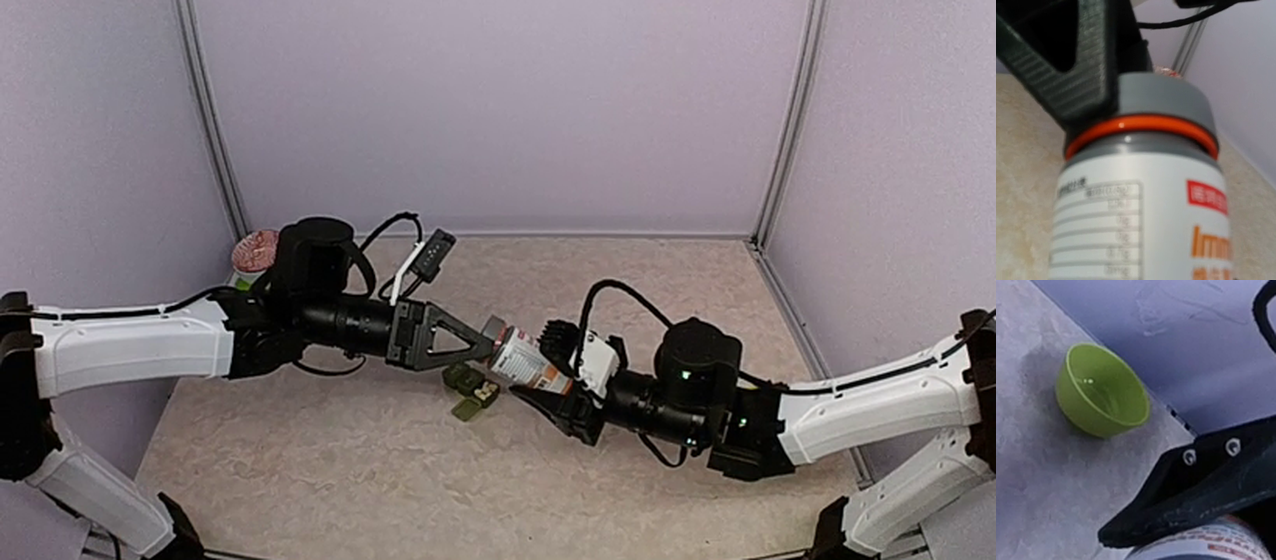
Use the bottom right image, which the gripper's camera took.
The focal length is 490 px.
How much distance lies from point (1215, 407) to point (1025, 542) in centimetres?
45.0

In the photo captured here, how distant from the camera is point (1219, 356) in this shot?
0.72 meters

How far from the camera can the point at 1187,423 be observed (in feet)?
2.57

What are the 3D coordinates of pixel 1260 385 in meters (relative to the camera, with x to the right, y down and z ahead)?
(0.187, -0.055, 0.722)

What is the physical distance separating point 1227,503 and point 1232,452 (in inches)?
1.13

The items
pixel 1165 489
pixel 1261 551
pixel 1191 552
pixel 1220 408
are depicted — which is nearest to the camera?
pixel 1191 552

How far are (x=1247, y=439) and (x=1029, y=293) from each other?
1.705 ft

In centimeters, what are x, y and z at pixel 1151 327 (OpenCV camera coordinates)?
(2.2, -14.0, 72.3)

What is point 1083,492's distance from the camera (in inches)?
18.45

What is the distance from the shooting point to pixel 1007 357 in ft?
1.68

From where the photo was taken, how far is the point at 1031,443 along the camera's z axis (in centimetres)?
46.0

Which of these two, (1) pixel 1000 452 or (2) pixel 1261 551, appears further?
(1) pixel 1000 452

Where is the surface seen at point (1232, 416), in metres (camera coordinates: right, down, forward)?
(0.152, -0.007, 0.759)

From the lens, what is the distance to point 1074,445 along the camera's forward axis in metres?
0.50

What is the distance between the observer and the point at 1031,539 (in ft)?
1.27

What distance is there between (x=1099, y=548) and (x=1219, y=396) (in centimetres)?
38.4

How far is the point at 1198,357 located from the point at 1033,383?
29.8cm

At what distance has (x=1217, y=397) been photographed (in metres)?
0.75

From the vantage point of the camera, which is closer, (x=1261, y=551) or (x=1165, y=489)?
(x=1261, y=551)

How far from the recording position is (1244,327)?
686 mm

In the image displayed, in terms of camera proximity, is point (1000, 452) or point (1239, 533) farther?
point (1000, 452)

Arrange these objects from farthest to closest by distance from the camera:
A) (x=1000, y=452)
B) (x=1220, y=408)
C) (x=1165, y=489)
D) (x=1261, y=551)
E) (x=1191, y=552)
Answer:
1. (x=1220, y=408)
2. (x=1000, y=452)
3. (x=1165, y=489)
4. (x=1261, y=551)
5. (x=1191, y=552)

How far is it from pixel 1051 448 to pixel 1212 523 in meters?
0.35
